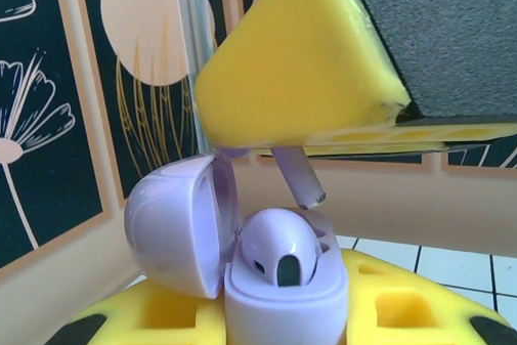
Would light from a torch held at the earbud at (279, 246) have to travel left or right across the picture to reach the lid? left
If you listed the objects in the order a Hebrew reader scans a line, which comes first, the earbud at (279, 246) or the lid? the earbud
